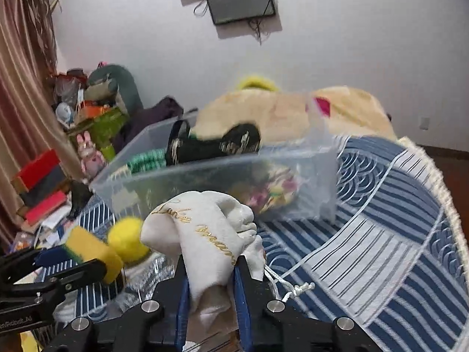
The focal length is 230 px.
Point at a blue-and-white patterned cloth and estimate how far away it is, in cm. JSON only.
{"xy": [388, 267], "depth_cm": 12.9}
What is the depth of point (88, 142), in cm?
101.8
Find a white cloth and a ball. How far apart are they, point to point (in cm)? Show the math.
White cloth: pixel (207, 226), depth ≈ 11.3 cm
Ball: pixel (124, 235), depth ≈ 22.1 cm
Difference across the image ≈ 8.8 cm
Depth difference = 22.1 - 11.3 = 10.8 cm
Total distance = √(difference across the image² + depth difference²) = √(8.8² + 10.8²) = 13.9 cm
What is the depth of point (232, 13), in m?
1.01
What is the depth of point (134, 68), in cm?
151.0
